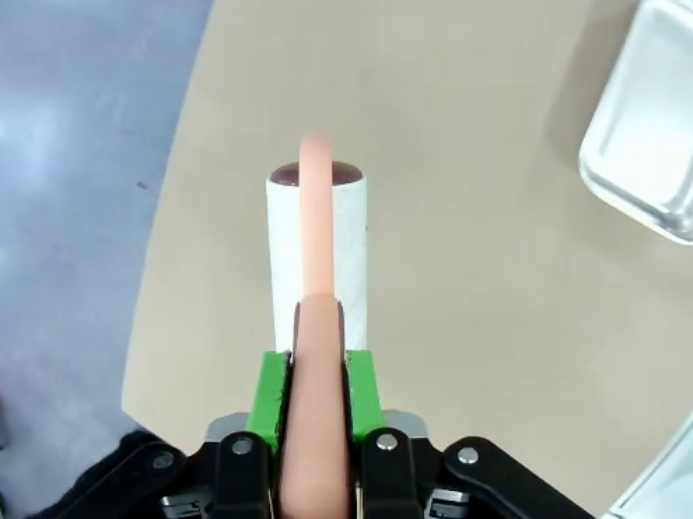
Prompt: Can you measure the surface at (118,114) to the surface at (521,402), in cm? Spell it out.
Response: One hundred fifty-seven centimetres

Prompt: Which is farther away in this picture, the surface at (521,402) or the surface at (118,114)?
Response: The surface at (118,114)

Prompt: Now determine: the surface at (426,246) or the surface at (186,46), which is farther from the camera?
Response: The surface at (186,46)

Prompt: Compute the depth of the surface at (261,59) in camera coordinates. (Unit: cm) Spell it out.
Response: Forty-four centimetres

Prompt: What depth does the camera see the surface at (646,452) at, in cm? Spell it out.
Response: Forty-three centimetres

Prompt: How far from the surface at (168,385) is the surface at (426,246), in cm? Spell it out.
Response: Thirty-seven centimetres

Prompt: What's the depth to the surface at (168,385), in cm? Spell it out.
Response: Sixty centimetres

